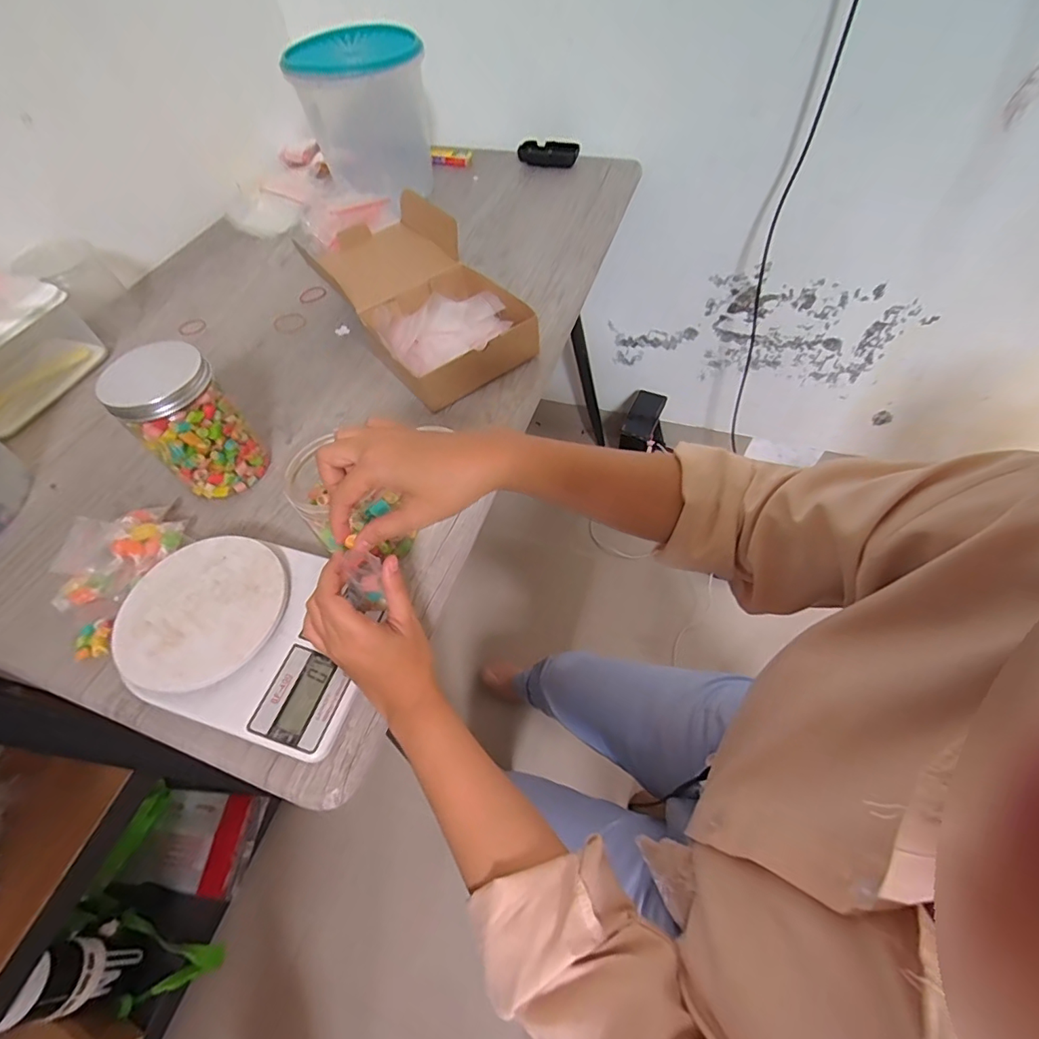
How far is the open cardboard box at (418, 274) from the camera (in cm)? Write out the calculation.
Endpoints: (357, 226), (478, 389)
Actual size ≈ 25.6 cm
Apparent size = √((478 - 357)² + (389 - 226)²) = 203 px
Focal length ≈ 490 px
Depth = focal length × actual size / apparent size = 490 × 25.6 / 203 = 61.8 cm
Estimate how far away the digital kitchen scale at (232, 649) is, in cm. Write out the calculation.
Endpoints: (119, 675), (346, 675)
Actual size ≈ 18.7 cm
Apparent size = 346 - 119 = 227 px
Depth = focal length × actual size / apparent size = 490 × 18.7 / 227 = 40.4 cm
